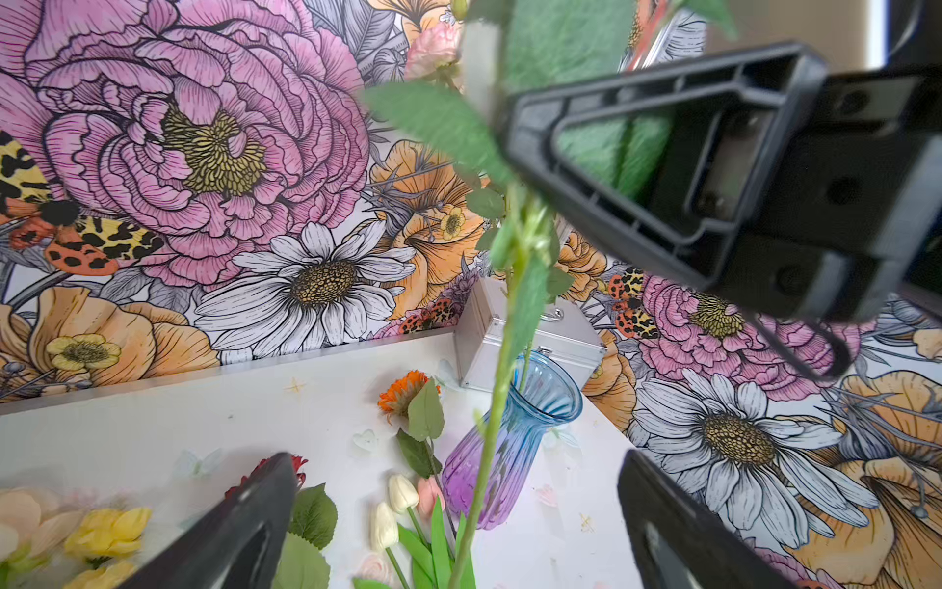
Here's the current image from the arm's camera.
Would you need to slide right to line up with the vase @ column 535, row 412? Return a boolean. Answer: True
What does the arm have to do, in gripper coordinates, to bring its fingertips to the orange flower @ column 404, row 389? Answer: Left by 8.8 cm; down by 27.5 cm; forward by 32.4 cm
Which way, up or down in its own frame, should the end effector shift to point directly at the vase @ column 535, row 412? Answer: Down
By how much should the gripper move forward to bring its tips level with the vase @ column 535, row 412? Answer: 19.0 cm
